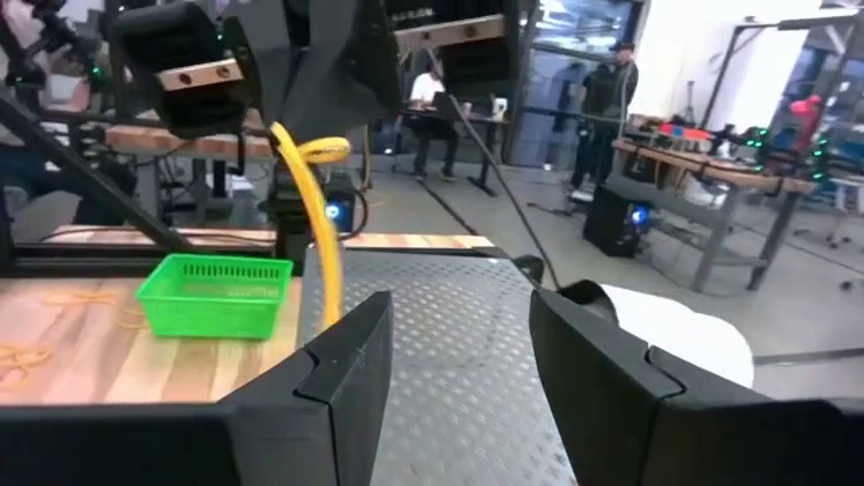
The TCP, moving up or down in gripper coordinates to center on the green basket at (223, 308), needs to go 182 mm down.
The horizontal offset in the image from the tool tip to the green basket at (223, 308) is 237 mm left.
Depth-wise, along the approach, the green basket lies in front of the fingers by 324 mm.
